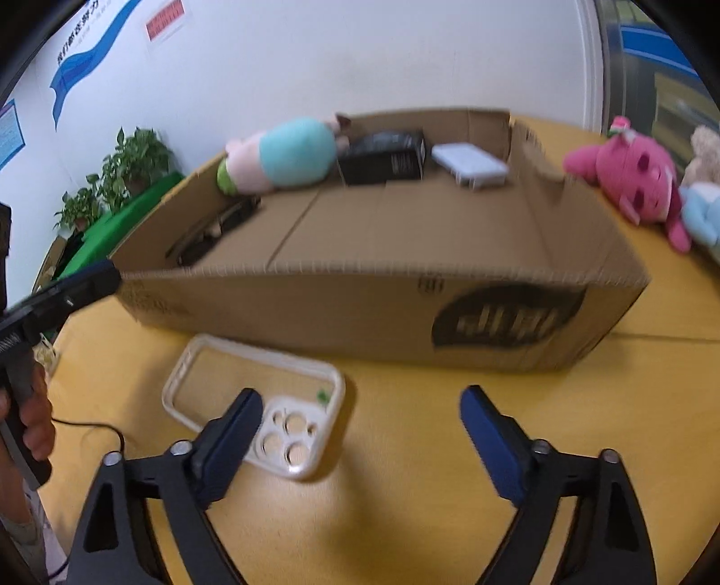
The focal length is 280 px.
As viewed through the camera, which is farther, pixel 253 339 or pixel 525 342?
pixel 253 339

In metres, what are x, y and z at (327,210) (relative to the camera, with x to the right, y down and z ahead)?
(-0.037, -0.111, 0.292)

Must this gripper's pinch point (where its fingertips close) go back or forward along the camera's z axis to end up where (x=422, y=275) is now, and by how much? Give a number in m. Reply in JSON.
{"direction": "back", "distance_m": 0.034}

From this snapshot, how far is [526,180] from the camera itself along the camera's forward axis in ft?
0.787

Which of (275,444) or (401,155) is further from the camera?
(401,155)

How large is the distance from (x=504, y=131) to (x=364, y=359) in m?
0.357

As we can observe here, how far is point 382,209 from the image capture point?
0.272 m

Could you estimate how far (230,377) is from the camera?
0.600ft

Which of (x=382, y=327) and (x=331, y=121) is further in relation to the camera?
(x=331, y=121)

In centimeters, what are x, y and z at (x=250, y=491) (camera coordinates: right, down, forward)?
(-6.6, 10.7, 12.9)

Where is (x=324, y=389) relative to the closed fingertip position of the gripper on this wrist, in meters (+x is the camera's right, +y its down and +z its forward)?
(-0.024, 0.011, 0.035)

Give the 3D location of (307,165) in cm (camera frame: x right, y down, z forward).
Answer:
(-6.8, -18.1, 30.6)

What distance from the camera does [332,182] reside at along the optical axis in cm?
34.2

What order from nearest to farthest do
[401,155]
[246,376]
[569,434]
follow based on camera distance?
[569,434], [246,376], [401,155]

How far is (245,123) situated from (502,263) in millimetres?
1010

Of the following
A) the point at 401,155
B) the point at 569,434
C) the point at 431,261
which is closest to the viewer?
the point at 569,434

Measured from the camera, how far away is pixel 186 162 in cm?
92.7

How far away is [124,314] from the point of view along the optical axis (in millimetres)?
283

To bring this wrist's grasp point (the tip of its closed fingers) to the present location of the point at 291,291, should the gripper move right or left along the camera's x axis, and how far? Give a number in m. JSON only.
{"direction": "left", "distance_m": 0.032}

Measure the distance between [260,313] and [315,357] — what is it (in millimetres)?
50

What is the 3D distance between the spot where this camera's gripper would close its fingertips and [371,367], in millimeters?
40

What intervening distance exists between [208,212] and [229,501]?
14.50 inches

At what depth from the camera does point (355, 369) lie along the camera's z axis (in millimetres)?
169

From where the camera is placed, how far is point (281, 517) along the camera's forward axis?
0.117 m

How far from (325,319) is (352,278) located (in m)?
0.038

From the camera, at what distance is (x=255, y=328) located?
0.168 meters

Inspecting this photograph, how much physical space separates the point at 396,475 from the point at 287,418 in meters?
0.073
